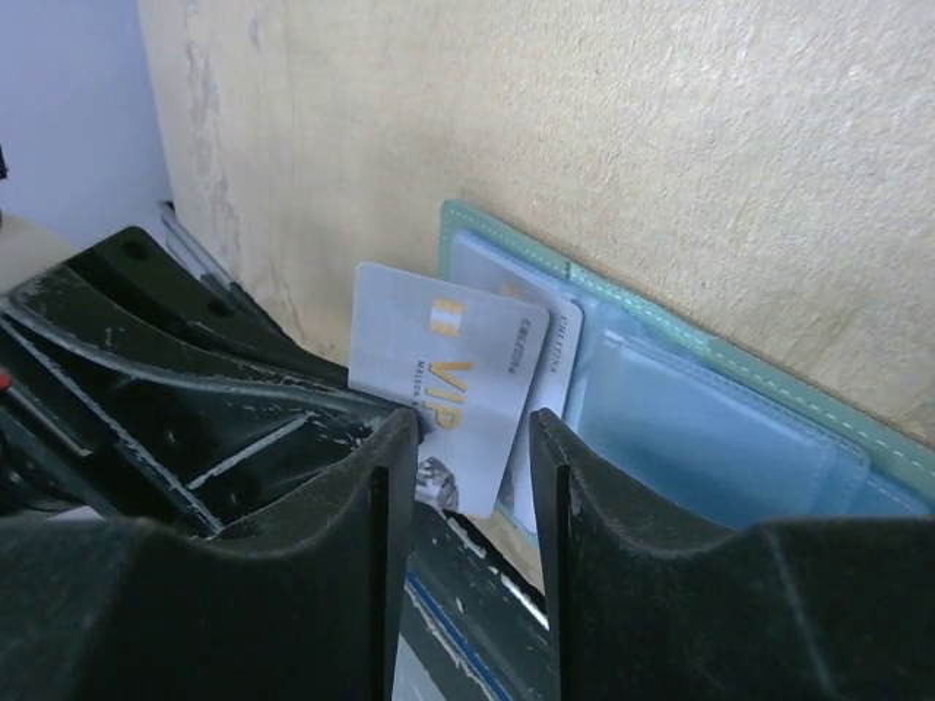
[request] What lateral correction lines the TCP up with the card at [446, 349]? Answer in mm.
[reply] Looks like 8 mm left.
[request] How far away along the pointing direction is the card at [446, 349] from the gripper fingertips? Answer in mm.
[reply] 22 mm.
